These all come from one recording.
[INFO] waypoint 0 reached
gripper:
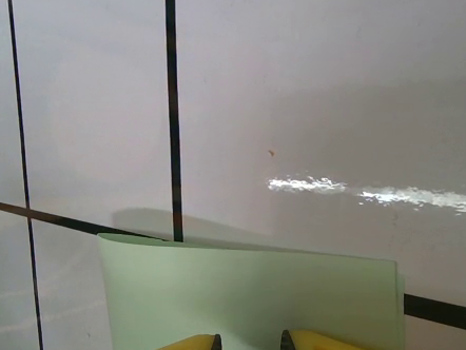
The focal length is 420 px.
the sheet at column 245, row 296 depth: 101 millimeters.
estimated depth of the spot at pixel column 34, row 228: 180 millimeters.
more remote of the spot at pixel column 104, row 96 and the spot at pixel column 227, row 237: The spot at pixel column 104, row 96.
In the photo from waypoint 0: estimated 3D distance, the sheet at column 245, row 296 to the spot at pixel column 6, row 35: 154 millimeters.
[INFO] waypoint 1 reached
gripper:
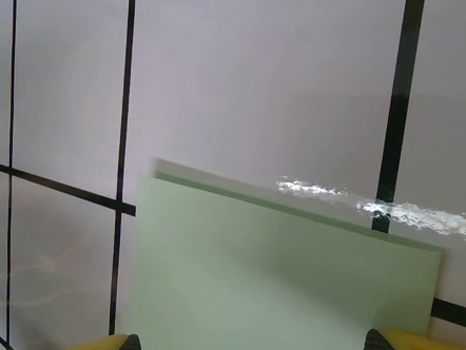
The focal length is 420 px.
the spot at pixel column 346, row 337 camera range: 97 millimeters.
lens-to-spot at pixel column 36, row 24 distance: 200 millimeters.
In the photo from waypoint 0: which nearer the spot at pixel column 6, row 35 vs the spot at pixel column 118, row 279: The spot at pixel column 118, row 279.
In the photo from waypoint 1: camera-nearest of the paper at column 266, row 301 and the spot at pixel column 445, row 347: The spot at pixel column 445, row 347.
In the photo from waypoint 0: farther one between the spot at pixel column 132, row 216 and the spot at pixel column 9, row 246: The spot at pixel column 9, row 246.
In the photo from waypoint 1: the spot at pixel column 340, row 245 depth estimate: 98 millimeters.
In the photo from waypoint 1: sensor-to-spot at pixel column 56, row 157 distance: 189 millimeters.
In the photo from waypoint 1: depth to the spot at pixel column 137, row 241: 150 millimeters.
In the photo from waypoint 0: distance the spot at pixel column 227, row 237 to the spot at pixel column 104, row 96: 64 millimeters.
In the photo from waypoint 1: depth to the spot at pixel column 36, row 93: 200 millimeters.
